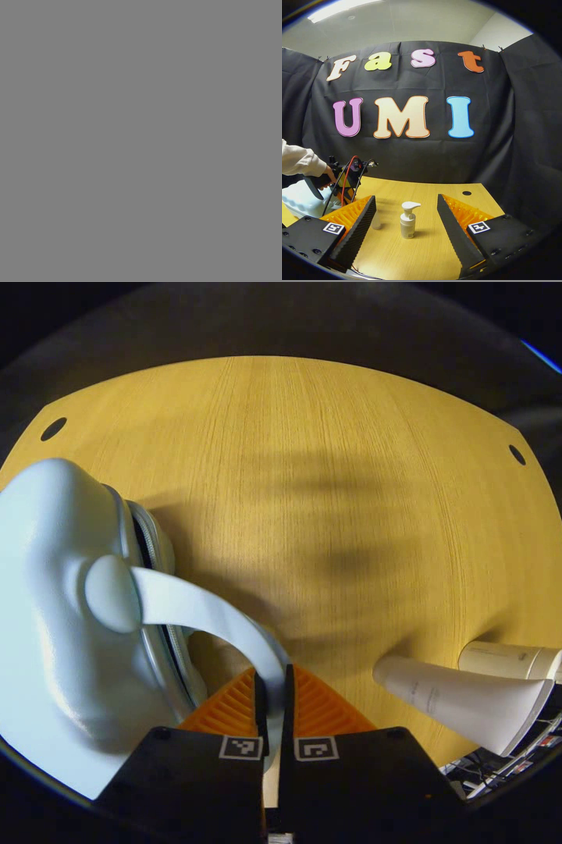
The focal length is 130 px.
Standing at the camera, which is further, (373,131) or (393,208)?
(373,131)

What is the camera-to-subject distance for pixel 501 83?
757mm

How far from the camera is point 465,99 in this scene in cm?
78.3

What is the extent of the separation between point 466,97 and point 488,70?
0.410 metres

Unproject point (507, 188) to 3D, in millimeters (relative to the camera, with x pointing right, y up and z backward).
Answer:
(677, -409, -733)

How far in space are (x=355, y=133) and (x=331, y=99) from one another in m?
0.443

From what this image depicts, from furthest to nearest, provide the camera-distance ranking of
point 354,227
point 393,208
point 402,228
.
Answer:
point 393,208, point 402,228, point 354,227

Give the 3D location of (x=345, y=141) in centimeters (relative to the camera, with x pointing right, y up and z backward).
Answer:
(-54.8, -1.1, -76.9)

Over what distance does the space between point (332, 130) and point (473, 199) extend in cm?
107.6

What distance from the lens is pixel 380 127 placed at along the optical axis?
771 millimetres

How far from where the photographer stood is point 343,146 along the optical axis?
77.1cm

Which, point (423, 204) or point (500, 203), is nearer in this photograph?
point (423, 204)

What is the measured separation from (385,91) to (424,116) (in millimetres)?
352

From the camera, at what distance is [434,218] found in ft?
1.364

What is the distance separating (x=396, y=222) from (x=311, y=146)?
0.969m

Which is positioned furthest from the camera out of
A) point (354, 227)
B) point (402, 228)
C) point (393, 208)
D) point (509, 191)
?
point (509, 191)

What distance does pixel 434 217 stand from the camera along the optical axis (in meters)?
0.423

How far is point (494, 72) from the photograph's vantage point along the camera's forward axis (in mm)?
767

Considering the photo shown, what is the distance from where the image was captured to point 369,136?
0.770 metres

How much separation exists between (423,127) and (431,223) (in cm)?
59.5

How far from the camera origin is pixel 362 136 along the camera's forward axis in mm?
770

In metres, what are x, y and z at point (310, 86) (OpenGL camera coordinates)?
(-1.056, 0.624, -0.727)
